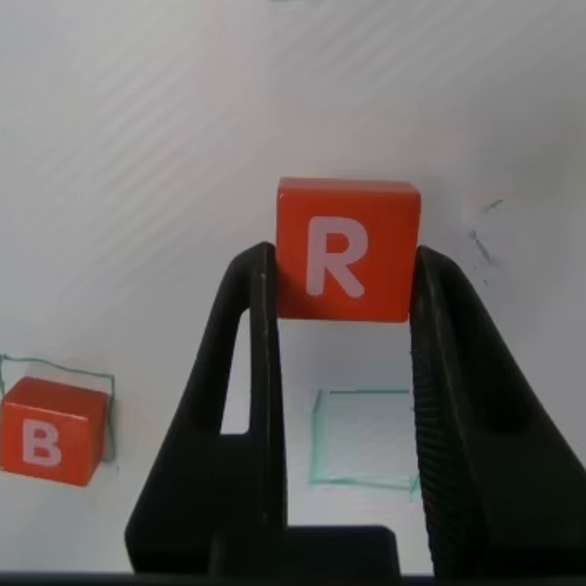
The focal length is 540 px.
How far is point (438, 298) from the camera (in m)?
0.103
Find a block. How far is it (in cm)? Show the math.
Pixel: (348, 220)
Edge pixels: (277, 247), (415, 252)
Size in the image = √((415 − 277)² + (252 − 247)²) = 138 px
True size ≈ 2.9 cm
Depth = focal length × true size ÷ size in the image = 540 × 2.9 ÷ 138 = 11.3 cm
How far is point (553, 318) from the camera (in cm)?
17.0
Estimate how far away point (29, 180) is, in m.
0.160
